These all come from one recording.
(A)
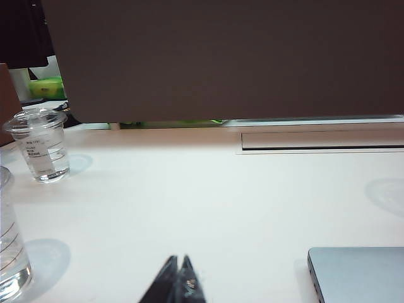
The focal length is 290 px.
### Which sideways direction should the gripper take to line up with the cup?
left

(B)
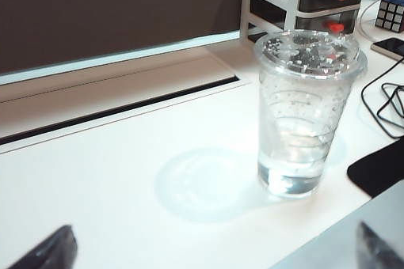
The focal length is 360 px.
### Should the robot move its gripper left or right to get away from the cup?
left

